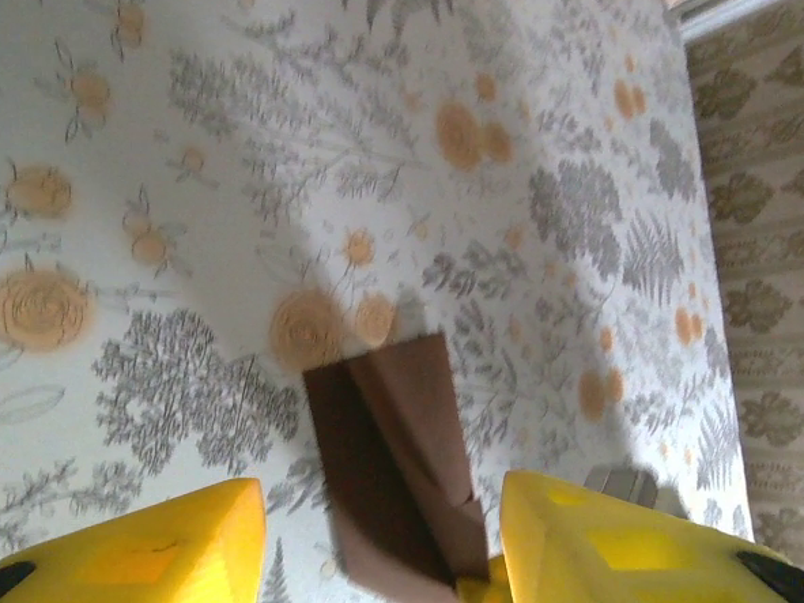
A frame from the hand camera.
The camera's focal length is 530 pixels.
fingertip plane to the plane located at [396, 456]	138 mm
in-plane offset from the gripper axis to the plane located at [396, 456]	right 9 mm; down 112 mm
